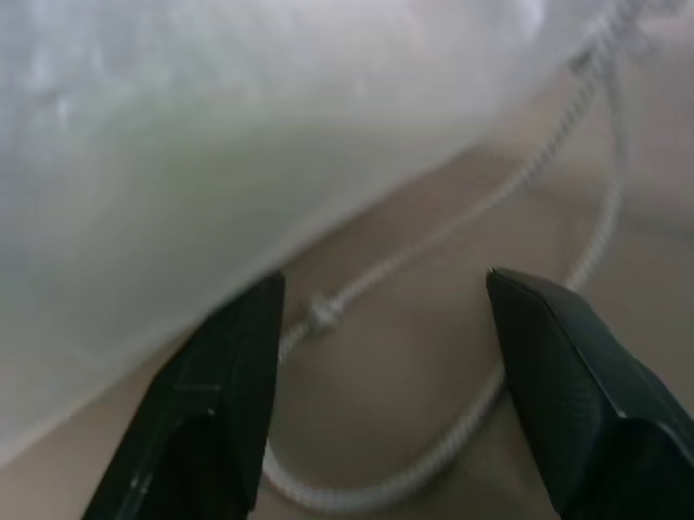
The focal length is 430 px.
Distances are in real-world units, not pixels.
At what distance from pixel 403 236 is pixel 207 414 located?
0.07 m

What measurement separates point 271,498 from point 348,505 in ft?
0.05

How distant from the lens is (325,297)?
103 mm

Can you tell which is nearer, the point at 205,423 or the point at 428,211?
the point at 205,423

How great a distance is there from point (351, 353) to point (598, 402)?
0.165 feet

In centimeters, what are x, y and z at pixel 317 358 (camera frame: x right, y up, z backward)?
(-0.6, -2.1, -9.7)

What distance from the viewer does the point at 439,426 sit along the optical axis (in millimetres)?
86

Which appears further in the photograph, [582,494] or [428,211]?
[428,211]

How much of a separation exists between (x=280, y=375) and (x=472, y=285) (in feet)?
0.16

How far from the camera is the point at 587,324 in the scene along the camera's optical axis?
6.8 centimetres

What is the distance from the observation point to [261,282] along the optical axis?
0.276 feet

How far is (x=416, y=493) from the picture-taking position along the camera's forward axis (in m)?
0.08

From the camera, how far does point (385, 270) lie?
0.10 metres

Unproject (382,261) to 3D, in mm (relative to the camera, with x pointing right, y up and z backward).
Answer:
(9, 1, -106)

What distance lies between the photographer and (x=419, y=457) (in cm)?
8.3

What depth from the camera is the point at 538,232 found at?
0.341 feet
